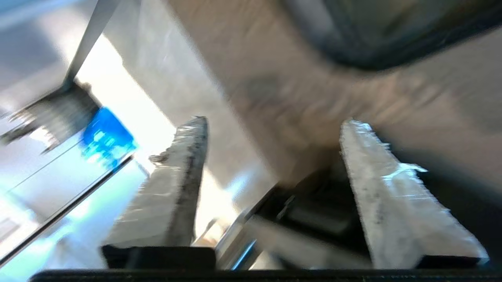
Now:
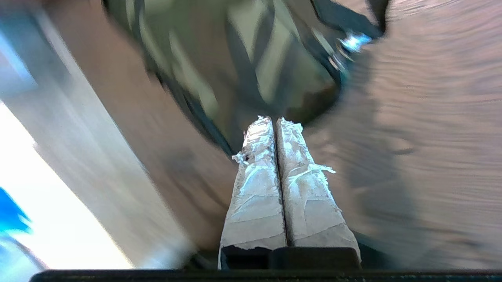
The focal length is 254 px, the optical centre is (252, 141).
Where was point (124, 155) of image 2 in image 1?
[202, 75]
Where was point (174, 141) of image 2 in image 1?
[255, 58]
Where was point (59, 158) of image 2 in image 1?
[145, 78]
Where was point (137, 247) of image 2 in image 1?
[219, 168]
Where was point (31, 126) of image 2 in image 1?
[118, 45]
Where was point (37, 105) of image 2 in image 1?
[118, 21]
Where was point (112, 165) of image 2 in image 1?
[191, 86]
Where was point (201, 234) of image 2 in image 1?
[282, 165]
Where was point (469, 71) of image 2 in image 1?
out of view
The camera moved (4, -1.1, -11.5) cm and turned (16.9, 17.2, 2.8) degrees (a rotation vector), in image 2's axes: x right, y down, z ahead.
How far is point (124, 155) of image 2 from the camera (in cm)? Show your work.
Match in image 1: (202, 75)
Lens distortion: small
With the camera's turn undone = (202, 75) rotated by (-16.9, -17.2, -2.8) degrees = (116, 154)
Disparity in x = 116 − 124 = -8 px, too small to triangulate
Estimated depth ≈ 74.0 cm
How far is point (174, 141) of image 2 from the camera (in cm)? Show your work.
Match in image 1: (255, 58)
Lens distortion: small
With the camera's turn undone = (255, 58) rotated by (-16.9, -17.2, -2.8) degrees = (176, 136)
Disparity in y = 136 − 141 = -5 px, too small to triangulate
Estimated depth ≈ 62.8 cm
